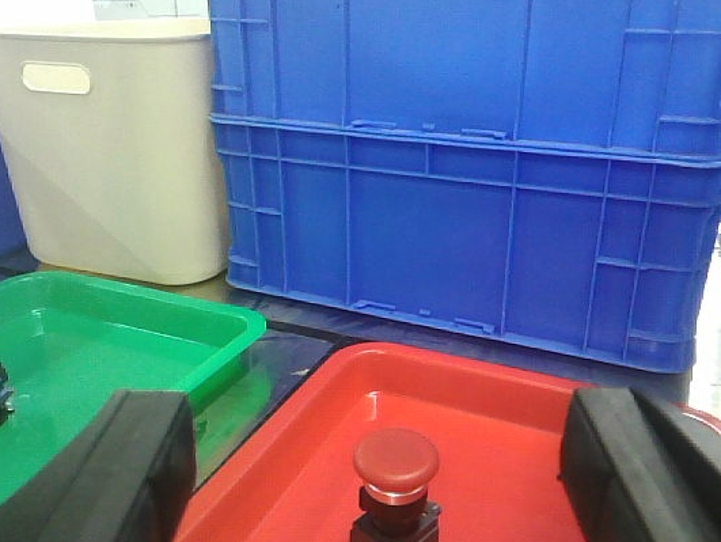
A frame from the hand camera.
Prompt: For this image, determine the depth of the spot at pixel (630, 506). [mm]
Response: 89 millimeters

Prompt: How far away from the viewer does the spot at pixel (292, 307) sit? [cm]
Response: 61.6 centimeters

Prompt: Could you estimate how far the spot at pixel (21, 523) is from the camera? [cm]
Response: 8.2 centimeters

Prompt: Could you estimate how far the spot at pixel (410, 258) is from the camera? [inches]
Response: 22.0 inches

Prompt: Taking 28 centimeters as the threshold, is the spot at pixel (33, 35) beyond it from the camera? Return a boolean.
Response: True

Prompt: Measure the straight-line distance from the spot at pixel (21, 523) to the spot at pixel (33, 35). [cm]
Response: 61.0 centimeters

